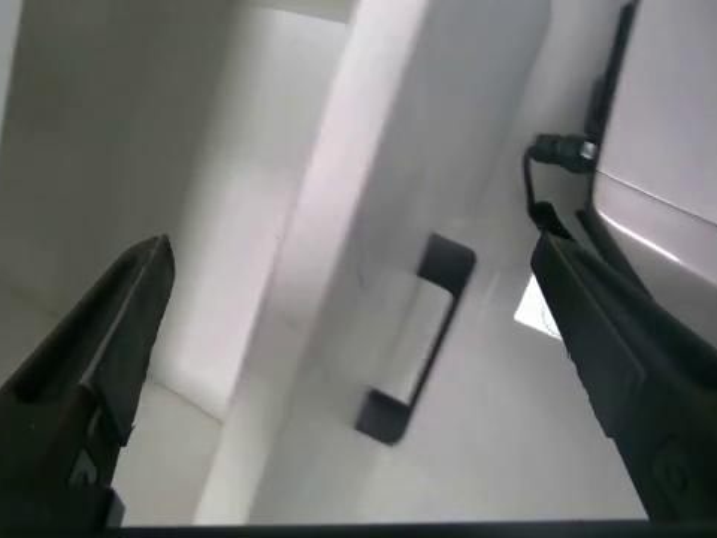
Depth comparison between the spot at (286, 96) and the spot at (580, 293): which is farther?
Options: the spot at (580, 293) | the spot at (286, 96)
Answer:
the spot at (286, 96)
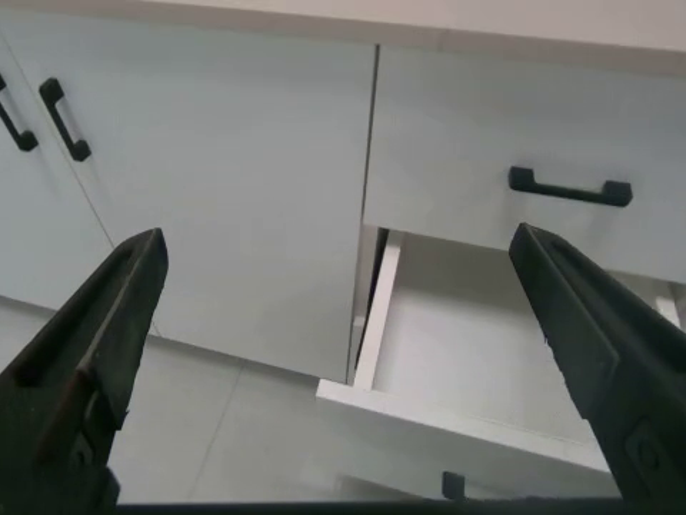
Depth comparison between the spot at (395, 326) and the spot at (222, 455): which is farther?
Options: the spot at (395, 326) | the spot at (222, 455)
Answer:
the spot at (222, 455)
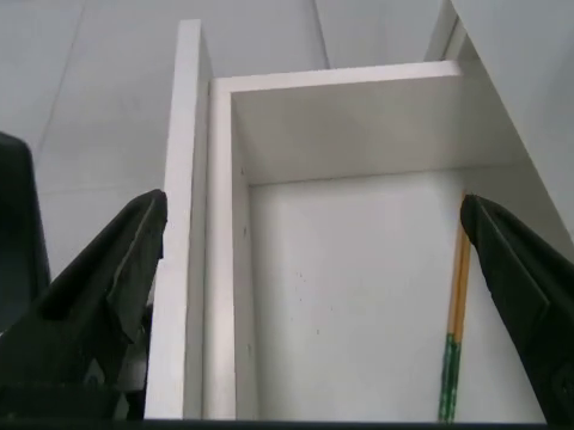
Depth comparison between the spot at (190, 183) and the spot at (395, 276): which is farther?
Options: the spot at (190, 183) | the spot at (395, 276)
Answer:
the spot at (395, 276)
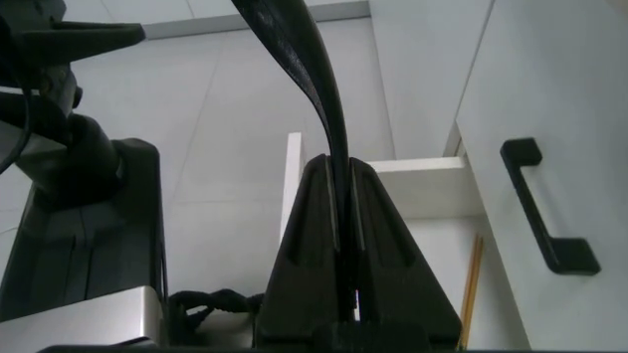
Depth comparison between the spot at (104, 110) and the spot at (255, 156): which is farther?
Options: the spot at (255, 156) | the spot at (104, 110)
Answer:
the spot at (104, 110)
